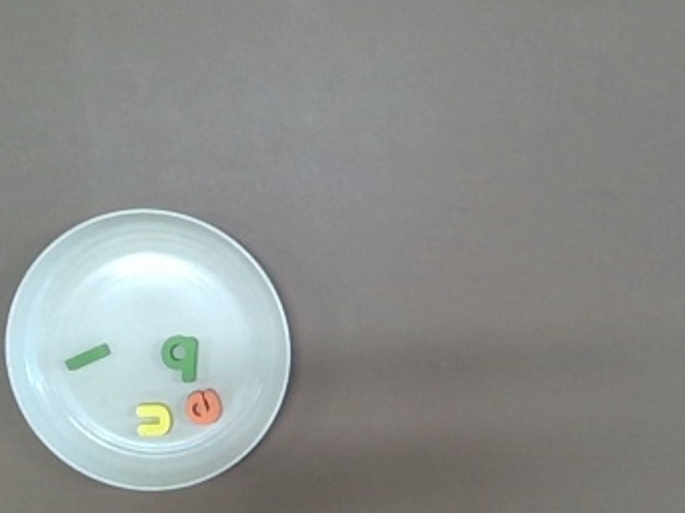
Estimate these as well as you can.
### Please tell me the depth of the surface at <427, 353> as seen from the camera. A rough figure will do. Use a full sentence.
Looking through the camera, the surface at <427, 353> is about 56 cm away.

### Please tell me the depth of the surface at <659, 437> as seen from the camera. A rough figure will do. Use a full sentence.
Looking through the camera, the surface at <659, 437> is about 57 cm away.

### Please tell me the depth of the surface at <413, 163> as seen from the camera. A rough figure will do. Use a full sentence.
Looking through the camera, the surface at <413, 163> is about 56 cm away.

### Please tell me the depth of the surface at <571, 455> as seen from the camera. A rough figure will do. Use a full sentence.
Looking through the camera, the surface at <571, 455> is about 57 cm away.

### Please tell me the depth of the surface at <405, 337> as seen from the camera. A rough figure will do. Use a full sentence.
Looking through the camera, the surface at <405, 337> is about 56 cm away.

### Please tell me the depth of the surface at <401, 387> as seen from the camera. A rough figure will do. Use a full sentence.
Looking through the camera, the surface at <401, 387> is about 56 cm away.

